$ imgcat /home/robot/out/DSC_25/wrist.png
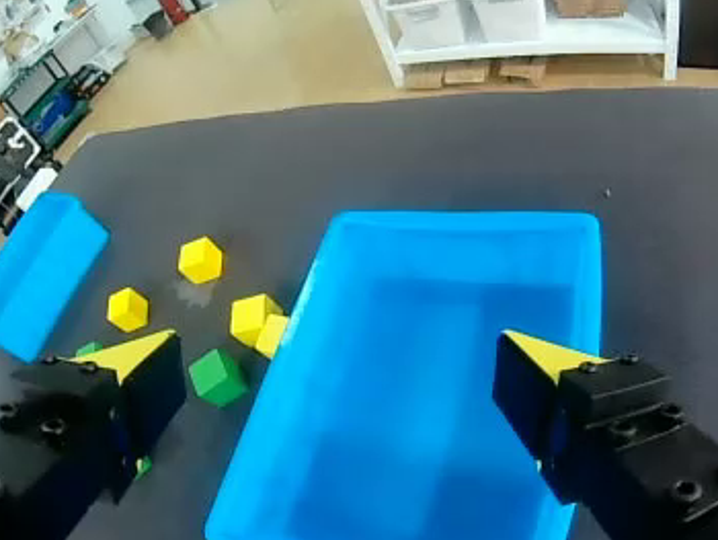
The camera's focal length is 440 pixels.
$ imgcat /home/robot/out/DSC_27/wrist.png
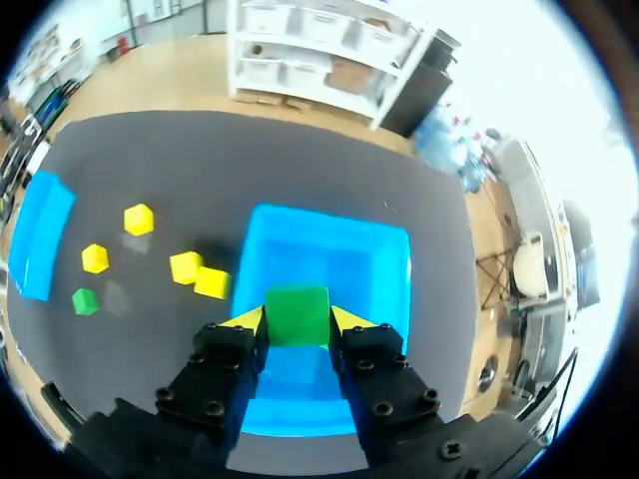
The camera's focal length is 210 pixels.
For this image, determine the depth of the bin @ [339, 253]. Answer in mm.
264mm
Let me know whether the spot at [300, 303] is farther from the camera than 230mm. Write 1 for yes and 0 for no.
0
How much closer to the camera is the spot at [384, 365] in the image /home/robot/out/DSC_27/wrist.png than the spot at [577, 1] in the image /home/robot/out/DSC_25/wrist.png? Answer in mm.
1117mm
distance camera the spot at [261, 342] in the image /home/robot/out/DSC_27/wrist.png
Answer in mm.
90mm
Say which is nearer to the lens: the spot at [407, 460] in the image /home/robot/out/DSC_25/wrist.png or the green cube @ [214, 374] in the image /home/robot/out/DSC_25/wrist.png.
The spot at [407, 460] in the image /home/robot/out/DSC_25/wrist.png
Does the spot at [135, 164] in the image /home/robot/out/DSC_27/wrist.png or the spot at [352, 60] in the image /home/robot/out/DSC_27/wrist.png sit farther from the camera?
The spot at [352, 60] in the image /home/robot/out/DSC_27/wrist.png
